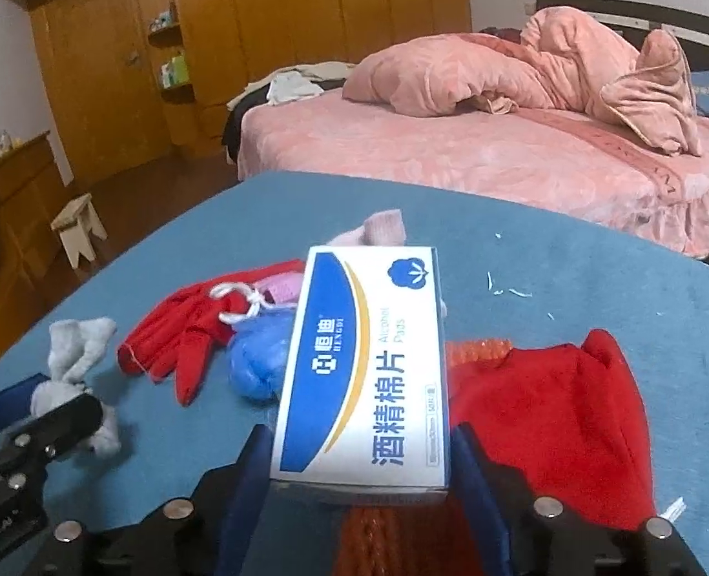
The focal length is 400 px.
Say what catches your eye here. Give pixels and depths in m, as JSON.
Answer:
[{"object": "alcohol-pad box", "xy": [369, 367], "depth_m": 0.125}, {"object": "red garment", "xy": [556, 406], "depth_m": 0.117}]

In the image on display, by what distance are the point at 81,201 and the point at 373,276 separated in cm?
202.1

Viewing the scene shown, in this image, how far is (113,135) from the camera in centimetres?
276.5

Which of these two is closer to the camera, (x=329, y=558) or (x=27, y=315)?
(x=329, y=558)

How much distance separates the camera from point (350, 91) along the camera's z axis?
1146 mm

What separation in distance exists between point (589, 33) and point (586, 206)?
2.510 feet

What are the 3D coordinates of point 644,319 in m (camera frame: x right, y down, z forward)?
(0.192, 0.016, 0.212)

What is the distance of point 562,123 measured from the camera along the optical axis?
818 mm

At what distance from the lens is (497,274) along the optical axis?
0.266 metres

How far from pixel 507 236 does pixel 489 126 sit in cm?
59.1

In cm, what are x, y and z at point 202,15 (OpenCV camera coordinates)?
(-106.3, -195.6, 216.1)

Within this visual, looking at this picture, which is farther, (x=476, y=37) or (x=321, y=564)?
(x=476, y=37)

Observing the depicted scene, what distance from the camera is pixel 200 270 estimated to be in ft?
1.059

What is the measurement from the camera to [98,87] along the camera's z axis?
2498 mm

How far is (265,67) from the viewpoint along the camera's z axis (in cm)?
255.3

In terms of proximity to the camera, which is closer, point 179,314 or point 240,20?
point 179,314

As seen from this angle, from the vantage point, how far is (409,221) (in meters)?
0.340

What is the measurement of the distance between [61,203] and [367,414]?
2295 millimetres
